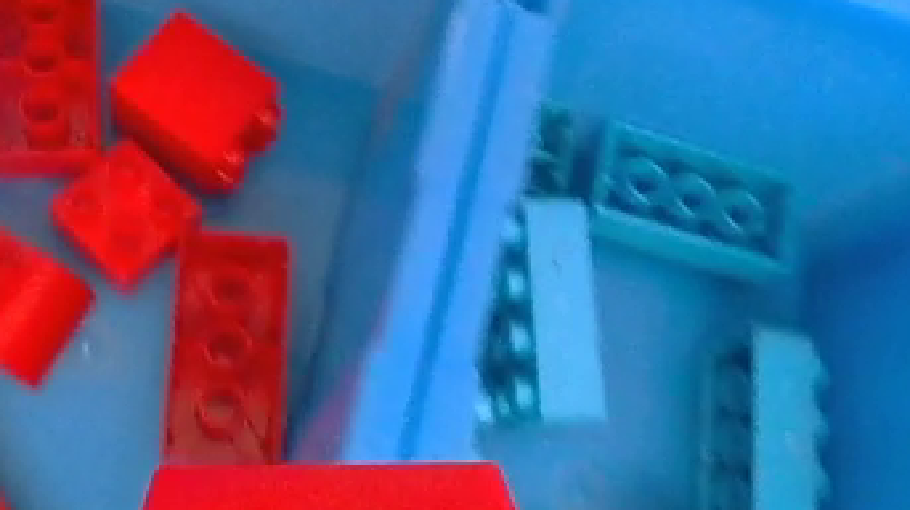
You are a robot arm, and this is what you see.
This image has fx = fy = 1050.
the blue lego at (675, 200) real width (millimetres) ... 35
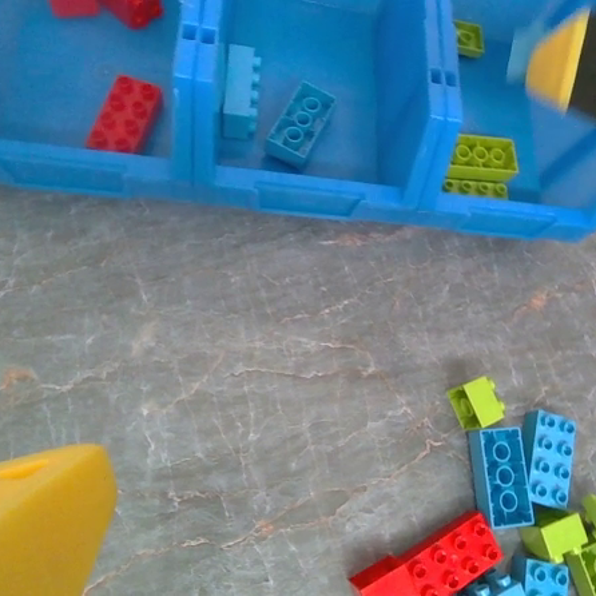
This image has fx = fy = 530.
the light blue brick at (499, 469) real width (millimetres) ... 38
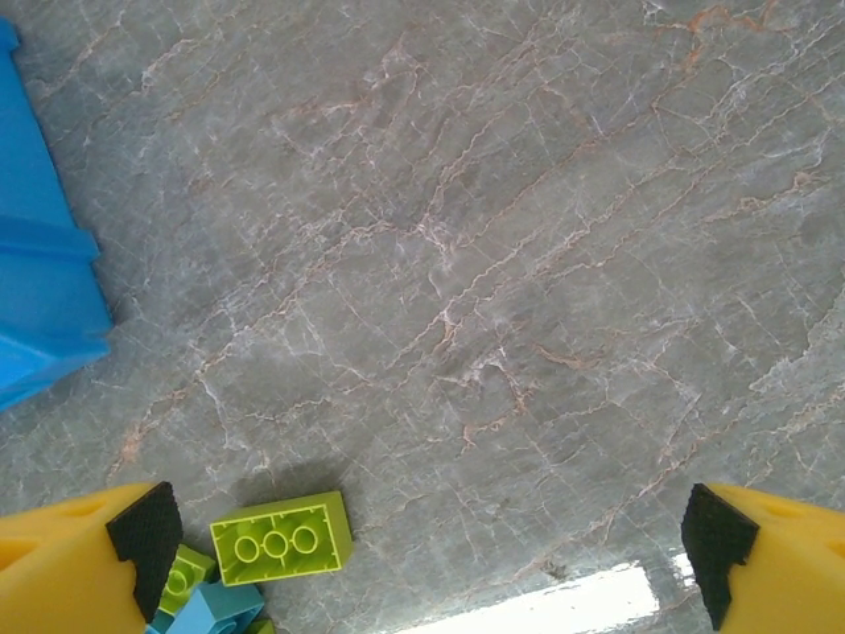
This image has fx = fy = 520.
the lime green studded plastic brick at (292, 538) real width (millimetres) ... 35
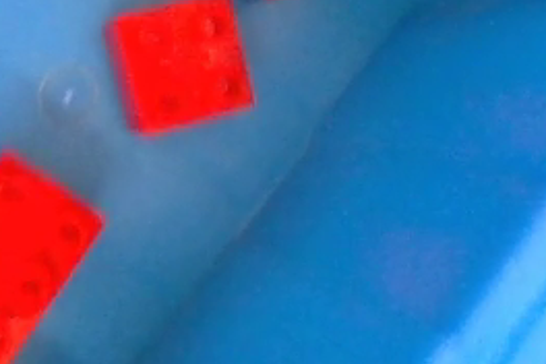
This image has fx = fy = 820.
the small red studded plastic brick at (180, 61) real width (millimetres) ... 33
